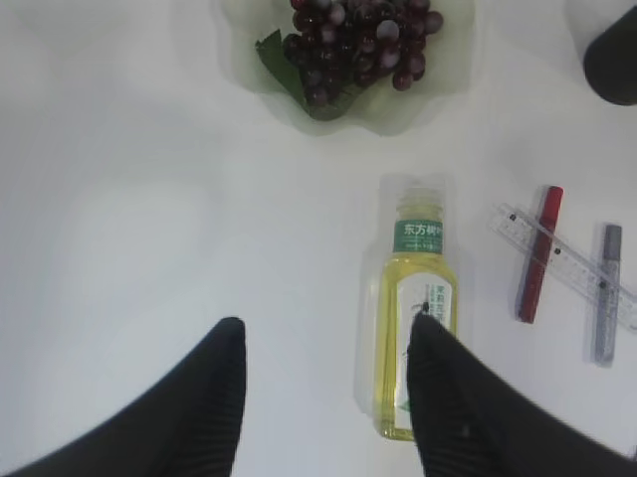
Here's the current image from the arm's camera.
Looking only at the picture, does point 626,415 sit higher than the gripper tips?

no

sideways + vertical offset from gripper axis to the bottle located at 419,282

right 7.5 centimeters and down 11.0 centimeters

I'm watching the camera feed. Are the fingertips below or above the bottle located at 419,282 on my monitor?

below

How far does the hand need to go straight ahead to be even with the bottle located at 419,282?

24.1 centimeters

